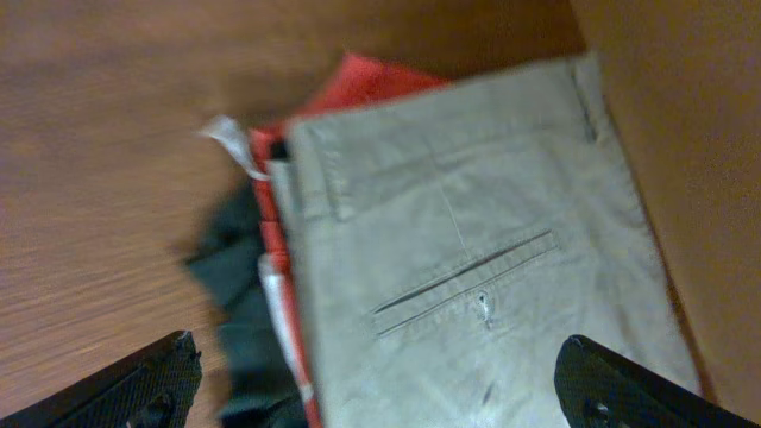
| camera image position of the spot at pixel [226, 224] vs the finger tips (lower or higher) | higher |
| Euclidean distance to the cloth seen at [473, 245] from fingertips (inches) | 6 |
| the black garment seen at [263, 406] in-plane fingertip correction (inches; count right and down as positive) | [-2, 5] |
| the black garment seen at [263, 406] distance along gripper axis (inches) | 3 |
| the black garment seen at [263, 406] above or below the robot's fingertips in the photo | below |
